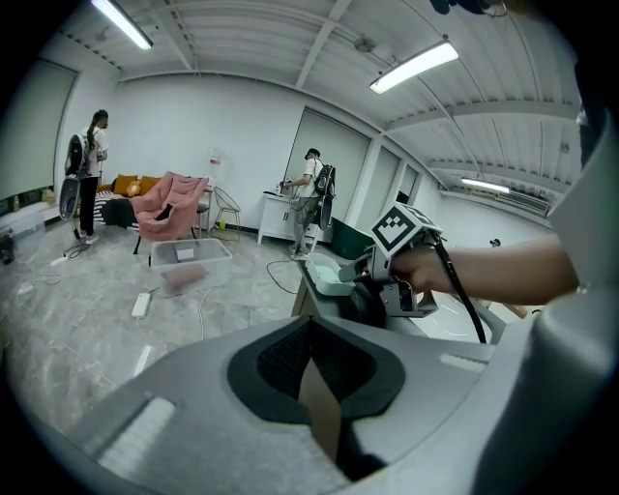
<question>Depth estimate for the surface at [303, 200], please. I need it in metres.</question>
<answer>The range from the camera to the surface at [303, 200] is 1.938 m.</answer>
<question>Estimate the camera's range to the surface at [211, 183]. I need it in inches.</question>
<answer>Relative to the camera, the surface at [211, 183] sits at a depth of 76.2 in.</answer>
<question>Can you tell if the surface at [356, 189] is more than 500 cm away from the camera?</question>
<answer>no</answer>
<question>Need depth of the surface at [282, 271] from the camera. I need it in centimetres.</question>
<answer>The surface at [282, 271] sits 173.5 cm from the camera.</answer>
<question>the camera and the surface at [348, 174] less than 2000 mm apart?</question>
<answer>no</answer>
